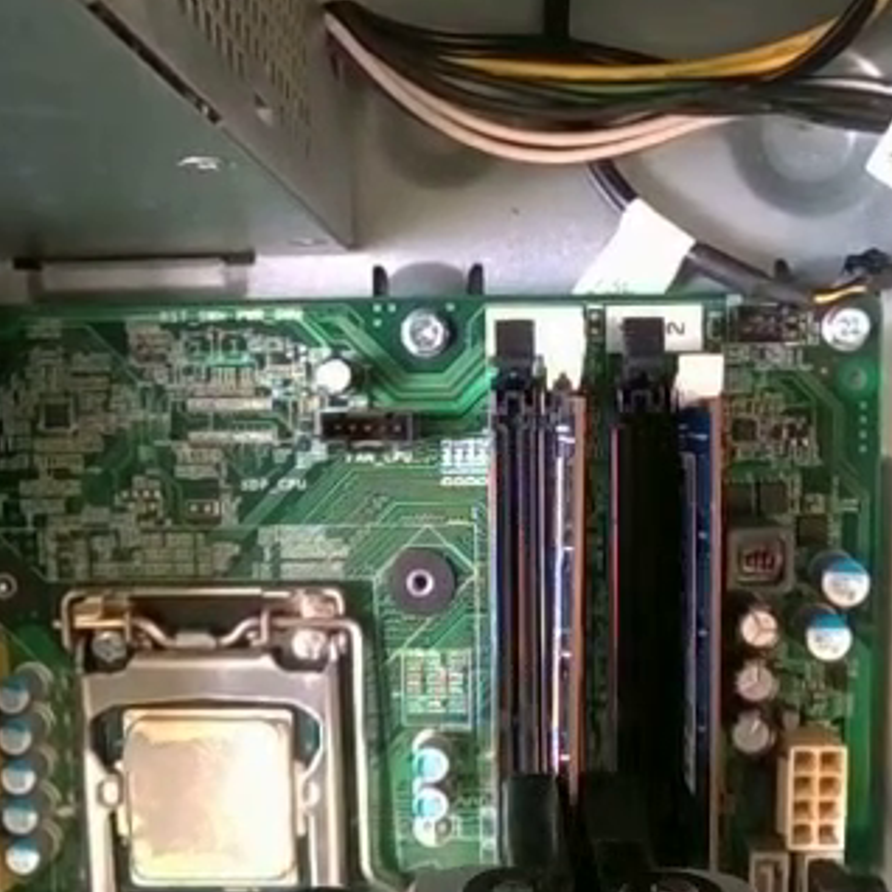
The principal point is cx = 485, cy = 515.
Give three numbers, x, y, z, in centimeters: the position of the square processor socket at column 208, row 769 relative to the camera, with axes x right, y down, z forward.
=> (-4.9, 4.5, 19.6)
